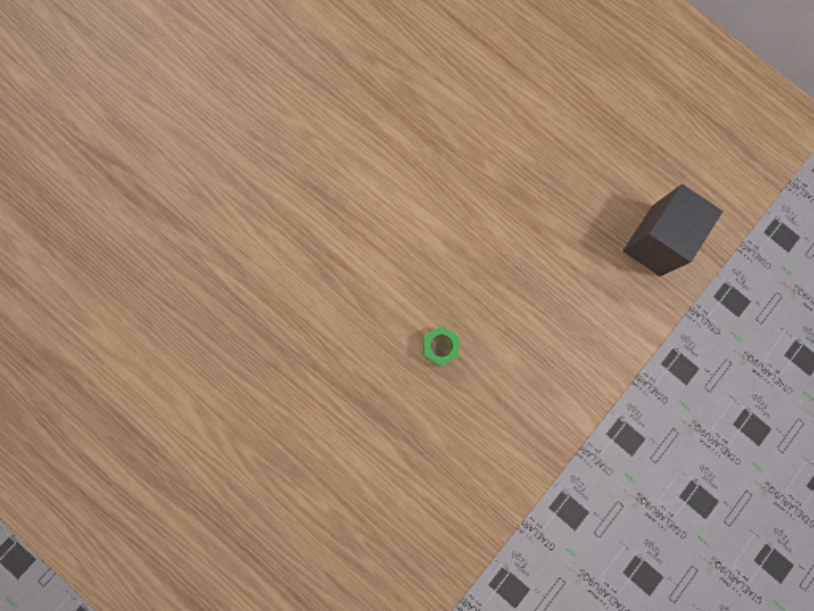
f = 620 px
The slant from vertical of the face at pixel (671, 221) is 89°.
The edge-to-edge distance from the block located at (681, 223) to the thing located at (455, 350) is 19 cm.
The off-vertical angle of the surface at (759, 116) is 90°.
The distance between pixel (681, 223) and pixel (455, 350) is 23 cm.
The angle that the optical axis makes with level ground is 80°.
